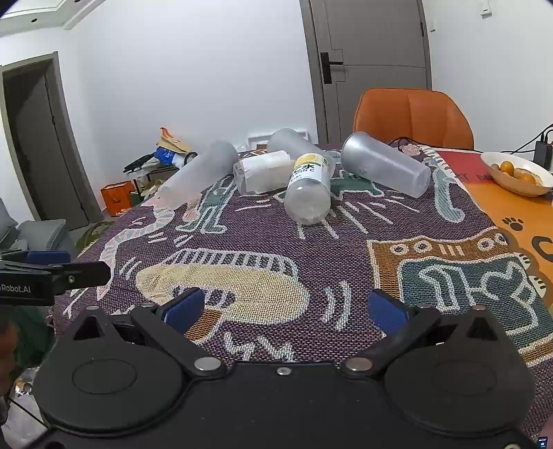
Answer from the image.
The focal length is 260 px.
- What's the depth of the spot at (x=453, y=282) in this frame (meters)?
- 0.213 meters
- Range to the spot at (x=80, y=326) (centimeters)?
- 6.1 centimeters
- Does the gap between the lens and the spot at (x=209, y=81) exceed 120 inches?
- no
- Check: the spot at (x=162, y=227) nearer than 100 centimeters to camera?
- yes
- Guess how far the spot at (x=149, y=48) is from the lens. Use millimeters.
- 1494 millimeters
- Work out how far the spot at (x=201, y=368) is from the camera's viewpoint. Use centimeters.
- 5.3 centimeters
